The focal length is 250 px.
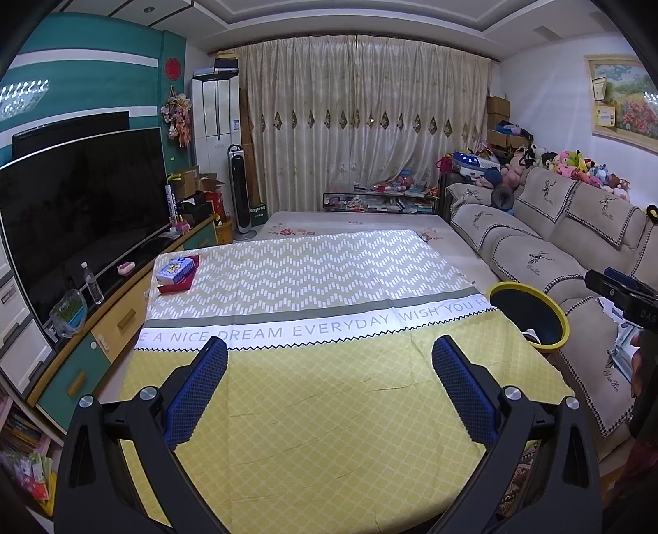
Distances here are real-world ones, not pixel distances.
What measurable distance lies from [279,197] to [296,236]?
1143 millimetres

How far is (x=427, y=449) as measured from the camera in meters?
0.192

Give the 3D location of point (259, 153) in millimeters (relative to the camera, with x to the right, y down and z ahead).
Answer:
(-799, -1394, 2708)

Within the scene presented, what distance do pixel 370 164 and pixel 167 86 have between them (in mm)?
2462

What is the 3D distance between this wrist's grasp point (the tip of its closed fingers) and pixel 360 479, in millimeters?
165

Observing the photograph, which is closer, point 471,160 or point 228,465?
point 228,465

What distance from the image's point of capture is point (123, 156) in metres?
1.178

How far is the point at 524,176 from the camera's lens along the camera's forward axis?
1.734m

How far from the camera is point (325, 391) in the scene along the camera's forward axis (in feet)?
0.872

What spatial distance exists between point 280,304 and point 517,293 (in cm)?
56.9

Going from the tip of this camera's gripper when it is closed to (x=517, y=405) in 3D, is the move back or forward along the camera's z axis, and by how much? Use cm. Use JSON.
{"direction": "back", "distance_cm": 7.7}

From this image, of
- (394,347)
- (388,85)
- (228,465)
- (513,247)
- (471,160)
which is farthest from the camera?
(388,85)

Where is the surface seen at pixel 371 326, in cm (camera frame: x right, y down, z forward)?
(6.6, 8.0, 35.9)

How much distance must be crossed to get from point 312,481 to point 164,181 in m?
2.206

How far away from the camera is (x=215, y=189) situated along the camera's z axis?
7.375 ft

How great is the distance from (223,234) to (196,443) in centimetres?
232.3

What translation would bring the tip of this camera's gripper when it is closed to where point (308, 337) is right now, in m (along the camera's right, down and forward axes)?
(-0.025, 0.057, 0.211)

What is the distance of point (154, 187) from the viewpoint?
1.576 meters

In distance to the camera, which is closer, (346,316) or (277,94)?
(346,316)

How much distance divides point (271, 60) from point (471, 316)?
3.188 metres

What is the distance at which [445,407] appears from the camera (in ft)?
0.763

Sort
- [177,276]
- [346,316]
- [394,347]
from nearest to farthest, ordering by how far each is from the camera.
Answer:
[394,347] < [346,316] < [177,276]

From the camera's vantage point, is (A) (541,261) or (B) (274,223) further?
(B) (274,223)

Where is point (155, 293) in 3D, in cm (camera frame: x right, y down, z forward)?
(-36.0, 4.7, 44.4)

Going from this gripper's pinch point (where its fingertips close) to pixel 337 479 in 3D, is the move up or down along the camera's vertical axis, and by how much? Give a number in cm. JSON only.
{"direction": "down", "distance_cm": 15.6}

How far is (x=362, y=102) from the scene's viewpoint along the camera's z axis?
94.57 inches

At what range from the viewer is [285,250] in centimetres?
54.9
